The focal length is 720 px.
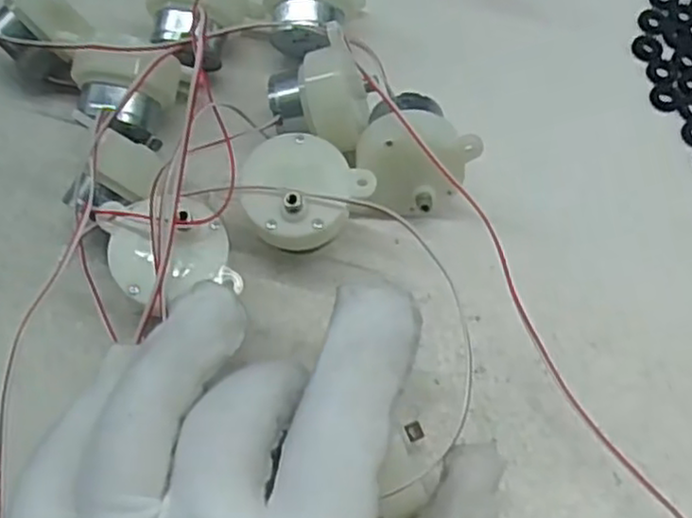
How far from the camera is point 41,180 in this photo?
232mm

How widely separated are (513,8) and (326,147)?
0.11 meters

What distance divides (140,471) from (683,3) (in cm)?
24.5

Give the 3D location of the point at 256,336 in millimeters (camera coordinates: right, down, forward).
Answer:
(-26, 23, 212)

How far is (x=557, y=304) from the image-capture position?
218 millimetres

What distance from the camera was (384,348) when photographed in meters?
0.17

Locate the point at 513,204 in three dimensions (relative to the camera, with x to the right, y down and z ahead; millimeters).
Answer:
(54, -17, 229)

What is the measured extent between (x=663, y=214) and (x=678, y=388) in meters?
0.06

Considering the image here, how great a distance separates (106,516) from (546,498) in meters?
0.11

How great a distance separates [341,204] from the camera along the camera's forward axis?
202 millimetres

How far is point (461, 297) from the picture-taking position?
0.716ft

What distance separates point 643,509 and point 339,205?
11.6 cm

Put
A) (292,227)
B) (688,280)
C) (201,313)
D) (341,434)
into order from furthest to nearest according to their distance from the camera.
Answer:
(688,280), (292,227), (201,313), (341,434)

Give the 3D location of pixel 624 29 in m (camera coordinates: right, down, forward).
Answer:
(0.101, -0.083, 0.259)

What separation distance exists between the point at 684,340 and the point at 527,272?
0.05 metres

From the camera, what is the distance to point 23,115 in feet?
0.79

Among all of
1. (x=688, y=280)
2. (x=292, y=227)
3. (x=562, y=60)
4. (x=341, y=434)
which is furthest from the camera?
(x=562, y=60)

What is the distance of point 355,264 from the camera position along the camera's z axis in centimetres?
22.2

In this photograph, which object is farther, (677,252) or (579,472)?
(677,252)

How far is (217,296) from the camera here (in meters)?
0.18

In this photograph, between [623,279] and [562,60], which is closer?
[623,279]

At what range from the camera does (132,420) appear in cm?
16.1

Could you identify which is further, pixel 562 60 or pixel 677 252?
pixel 562 60
